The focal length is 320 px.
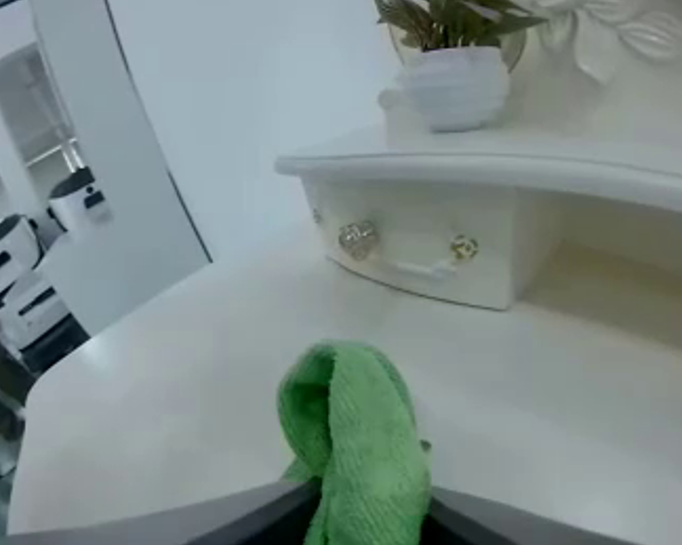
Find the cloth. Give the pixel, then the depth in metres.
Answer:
(356, 512), 0.069 metres

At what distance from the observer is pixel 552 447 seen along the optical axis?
3.80 inches

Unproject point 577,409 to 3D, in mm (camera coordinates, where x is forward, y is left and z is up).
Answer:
(106, -102, -56)

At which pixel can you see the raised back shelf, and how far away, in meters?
(640,186), 0.081 meters

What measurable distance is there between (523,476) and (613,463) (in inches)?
1.48

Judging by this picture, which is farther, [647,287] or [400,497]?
[647,287]

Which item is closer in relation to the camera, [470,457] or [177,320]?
[470,457]

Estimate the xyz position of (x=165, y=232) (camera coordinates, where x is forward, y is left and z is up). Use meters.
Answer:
(1.264, 0.735, 0.182)

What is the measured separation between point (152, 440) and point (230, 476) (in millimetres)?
64

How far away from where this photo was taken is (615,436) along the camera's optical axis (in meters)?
0.090

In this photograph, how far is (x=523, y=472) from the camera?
9.2 cm

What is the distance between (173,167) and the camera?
3.701 ft

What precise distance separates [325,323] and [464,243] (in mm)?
101

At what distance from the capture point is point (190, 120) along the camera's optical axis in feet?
2.545

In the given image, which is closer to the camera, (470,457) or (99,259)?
(470,457)

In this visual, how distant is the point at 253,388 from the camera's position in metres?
0.169

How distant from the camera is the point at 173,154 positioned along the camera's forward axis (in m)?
1.046

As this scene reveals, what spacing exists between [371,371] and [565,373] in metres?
0.102

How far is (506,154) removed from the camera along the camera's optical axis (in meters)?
0.117
